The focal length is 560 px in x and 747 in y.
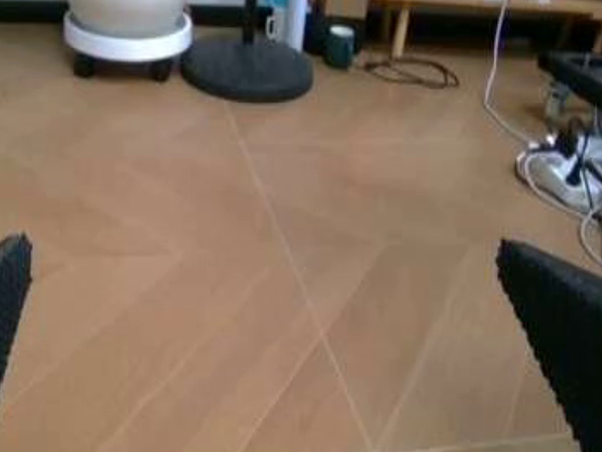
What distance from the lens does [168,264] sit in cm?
98.1

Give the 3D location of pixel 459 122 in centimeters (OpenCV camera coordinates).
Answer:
(43.8, -21.9, 167.2)

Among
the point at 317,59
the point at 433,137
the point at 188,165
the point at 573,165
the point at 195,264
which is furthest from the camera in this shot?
the point at 317,59

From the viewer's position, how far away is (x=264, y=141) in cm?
141.7

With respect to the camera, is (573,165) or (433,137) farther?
(433,137)

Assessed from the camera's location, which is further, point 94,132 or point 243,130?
point 243,130

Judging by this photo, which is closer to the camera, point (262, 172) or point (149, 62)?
point (262, 172)

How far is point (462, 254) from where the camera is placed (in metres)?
1.168

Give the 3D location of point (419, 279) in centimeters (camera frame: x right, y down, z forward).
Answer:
(21.5, 7.5, 107.8)

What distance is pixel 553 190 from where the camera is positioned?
4.545 ft

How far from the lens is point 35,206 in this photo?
1044 millimetres

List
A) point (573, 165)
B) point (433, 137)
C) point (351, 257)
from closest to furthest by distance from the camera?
point (351, 257), point (573, 165), point (433, 137)

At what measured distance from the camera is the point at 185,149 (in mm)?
1315

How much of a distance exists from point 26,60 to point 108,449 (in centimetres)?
125.0

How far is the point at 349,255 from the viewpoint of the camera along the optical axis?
1.102m

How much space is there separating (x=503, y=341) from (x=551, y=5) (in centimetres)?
139.7

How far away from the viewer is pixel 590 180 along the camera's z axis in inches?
56.64

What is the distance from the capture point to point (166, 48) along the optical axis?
1571 millimetres

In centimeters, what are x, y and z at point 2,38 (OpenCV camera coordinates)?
(-99.6, -47.5, 172.6)

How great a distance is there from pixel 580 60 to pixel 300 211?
3.216ft

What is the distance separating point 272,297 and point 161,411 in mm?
283

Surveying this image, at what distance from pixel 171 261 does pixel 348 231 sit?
372 mm

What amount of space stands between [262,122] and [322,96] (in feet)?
0.883
